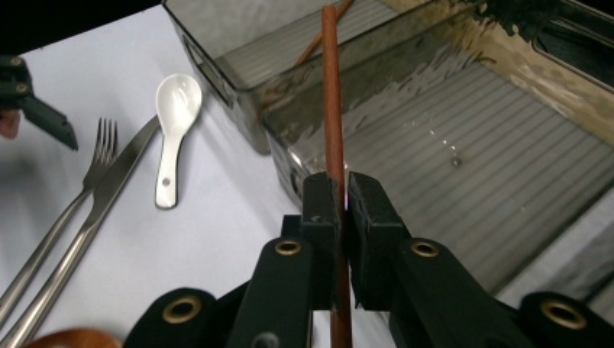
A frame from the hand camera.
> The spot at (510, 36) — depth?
approximately 29.1 cm
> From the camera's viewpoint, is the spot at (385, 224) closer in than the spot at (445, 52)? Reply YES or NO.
YES
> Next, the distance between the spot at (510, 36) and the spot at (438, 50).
approximately 8.8 cm
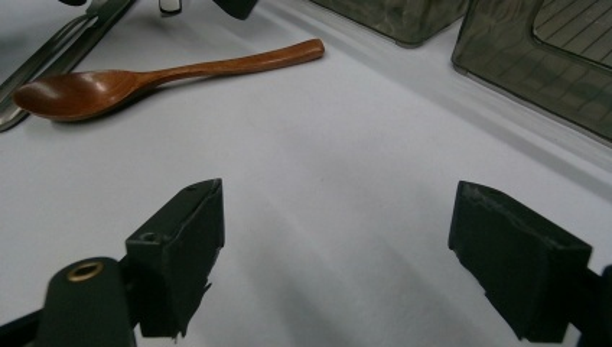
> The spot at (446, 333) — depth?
approximately 10.3 cm
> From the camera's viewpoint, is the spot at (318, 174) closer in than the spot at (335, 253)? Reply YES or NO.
NO
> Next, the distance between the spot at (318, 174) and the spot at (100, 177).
approximately 11.3 cm
